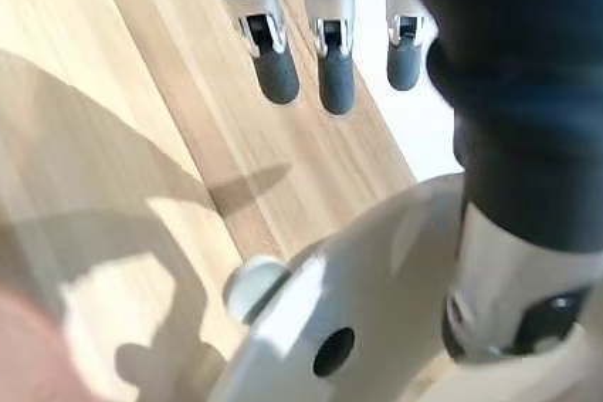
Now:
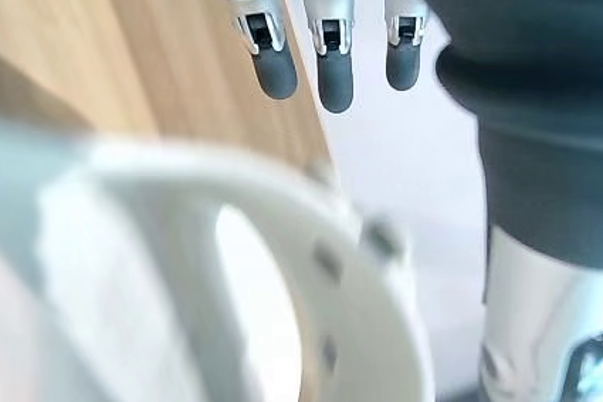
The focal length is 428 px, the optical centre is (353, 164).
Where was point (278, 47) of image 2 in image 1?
on the gripper
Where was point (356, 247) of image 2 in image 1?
moved
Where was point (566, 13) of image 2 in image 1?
on the gripper
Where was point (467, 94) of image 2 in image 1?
on the gripper
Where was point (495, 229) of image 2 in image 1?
on the gripper
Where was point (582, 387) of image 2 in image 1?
on the gripper
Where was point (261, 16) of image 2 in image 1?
on the gripper
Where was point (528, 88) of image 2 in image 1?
on the gripper
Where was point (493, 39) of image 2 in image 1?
on the gripper
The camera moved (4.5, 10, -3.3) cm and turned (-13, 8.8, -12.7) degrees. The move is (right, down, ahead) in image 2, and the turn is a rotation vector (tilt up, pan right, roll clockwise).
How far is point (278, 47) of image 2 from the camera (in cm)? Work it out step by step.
In image 1: it moves with the camera, so can't triangulate
Estimated depth: about 14.7 cm
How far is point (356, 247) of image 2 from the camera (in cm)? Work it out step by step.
In image 1: it moved, so can't triangulate
Estimated depth: about 8.1 cm
